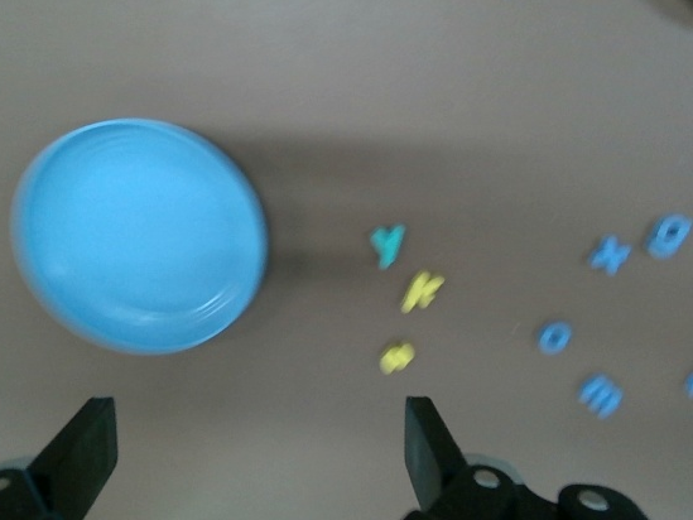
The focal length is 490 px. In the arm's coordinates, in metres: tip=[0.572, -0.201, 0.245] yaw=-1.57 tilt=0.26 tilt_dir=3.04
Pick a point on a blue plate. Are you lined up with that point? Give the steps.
Blue plate: at (139, 230)
Spot straight below the gripper: (287, 194)
Offset right in the picture ~ -0.123 m
Offset up in the picture ~ -0.026 m
Picture right, in the arm's axes = (cos(yaw), sin(yaw)) = (cos(-1.57), sin(-1.57)) = (0.001, -1.000)
Picture up, in the arm's axes = (-sin(yaw), cos(yaw)) = (1.000, 0.001)
Move = offset right * picture right + offset up * picture up = -0.123 * (0.001, -1.000) + (-0.026) * (1.000, 0.001) = (-0.026, 0.123) m
Goal = tip + move = (0.572, -0.201) + (-0.026, 0.123) = (0.546, -0.078) m
Distance to move = sqrt((-0.026)**2 + 0.123**2) = 0.126 m
Lined up (within 0.02 m)? 0.126 >= 0.02, so no
